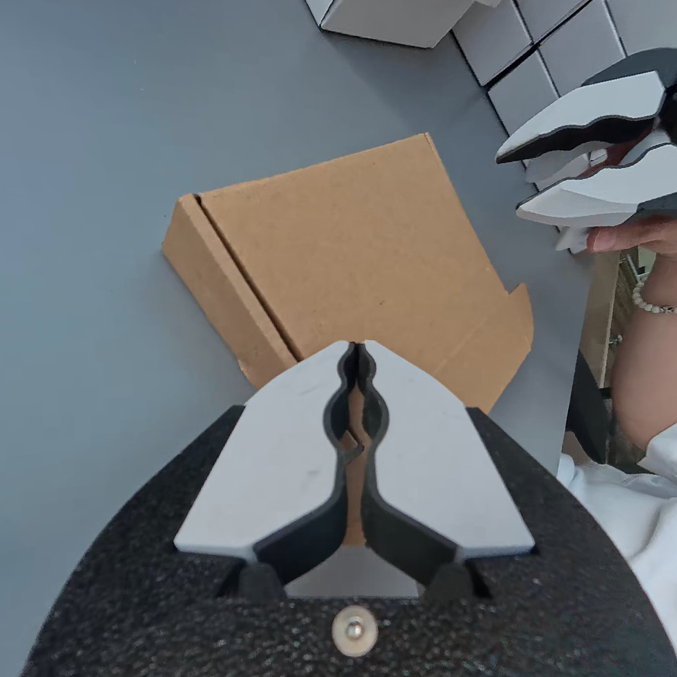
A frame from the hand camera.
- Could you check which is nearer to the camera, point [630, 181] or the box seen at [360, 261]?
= box seen at [360, 261]
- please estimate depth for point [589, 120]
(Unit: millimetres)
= 202
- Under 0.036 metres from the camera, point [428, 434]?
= no
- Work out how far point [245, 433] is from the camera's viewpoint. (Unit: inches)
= 3.3
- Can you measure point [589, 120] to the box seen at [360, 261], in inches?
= 6.1
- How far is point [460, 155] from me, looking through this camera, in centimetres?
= 34.2
